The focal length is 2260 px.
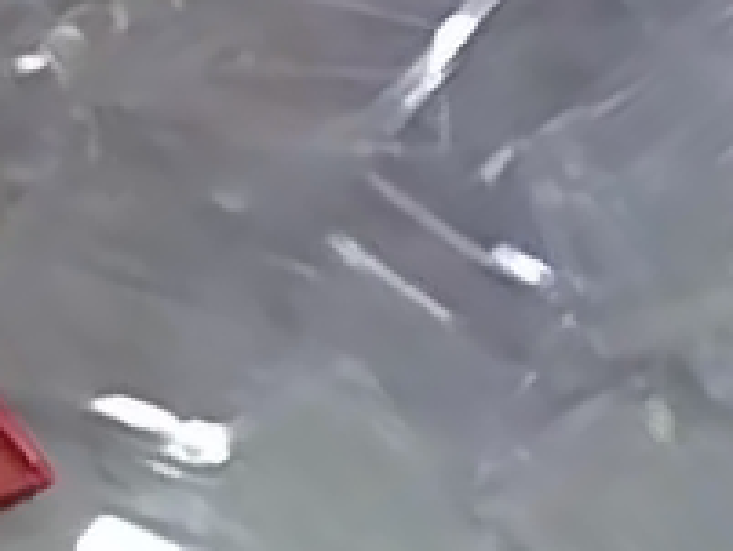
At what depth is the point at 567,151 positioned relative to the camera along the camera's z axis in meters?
0.572

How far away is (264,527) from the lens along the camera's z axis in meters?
0.524

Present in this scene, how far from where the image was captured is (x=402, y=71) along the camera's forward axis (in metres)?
0.580

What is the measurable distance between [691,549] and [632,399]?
41mm

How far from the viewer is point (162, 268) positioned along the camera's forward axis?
0.574 meters

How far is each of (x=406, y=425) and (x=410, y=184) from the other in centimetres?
6.5

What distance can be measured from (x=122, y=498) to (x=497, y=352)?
3.82 inches

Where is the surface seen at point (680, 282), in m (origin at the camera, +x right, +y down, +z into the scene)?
(0.076, 0.002, 0.561)

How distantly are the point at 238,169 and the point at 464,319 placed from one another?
7.5cm

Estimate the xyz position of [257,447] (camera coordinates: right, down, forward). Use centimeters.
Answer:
(-2.6, 4.1, 54.1)

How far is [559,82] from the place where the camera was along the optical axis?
22.78 inches

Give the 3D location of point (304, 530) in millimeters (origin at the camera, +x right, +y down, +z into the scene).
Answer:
(-14, 59, 525)

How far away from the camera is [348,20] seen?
59.2 centimetres

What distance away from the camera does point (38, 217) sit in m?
0.582

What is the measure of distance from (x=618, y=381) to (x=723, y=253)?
0.159 feet

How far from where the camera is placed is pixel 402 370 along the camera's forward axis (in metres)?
0.551

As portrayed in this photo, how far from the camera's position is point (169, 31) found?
0.611m

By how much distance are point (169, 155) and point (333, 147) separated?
0.147ft
